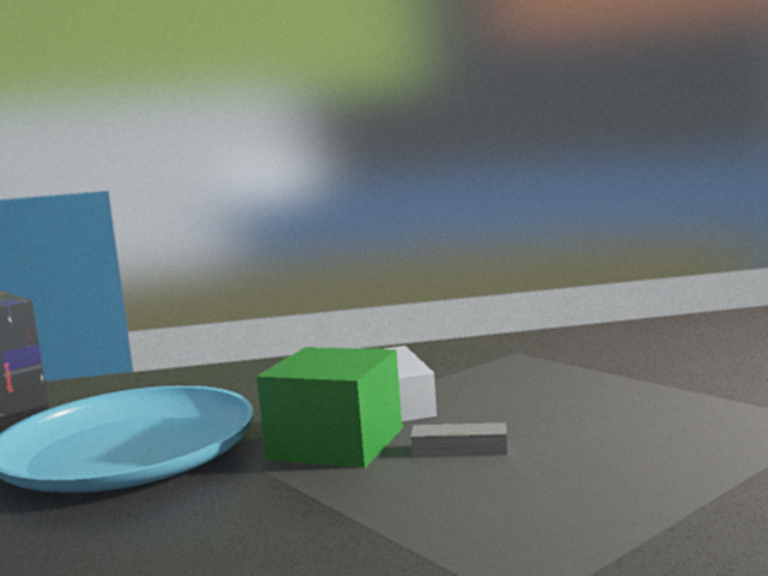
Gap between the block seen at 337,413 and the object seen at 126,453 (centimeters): 1.8
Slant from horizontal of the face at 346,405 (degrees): 90
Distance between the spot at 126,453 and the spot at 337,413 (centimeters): 17.1
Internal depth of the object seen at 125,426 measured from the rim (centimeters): 1.8
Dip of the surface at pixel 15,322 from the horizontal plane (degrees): 90
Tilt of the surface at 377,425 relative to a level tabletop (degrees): 90
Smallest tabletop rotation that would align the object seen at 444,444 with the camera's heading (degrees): 82
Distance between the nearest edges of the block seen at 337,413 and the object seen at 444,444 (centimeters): 2.1
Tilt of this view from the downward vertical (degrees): 79
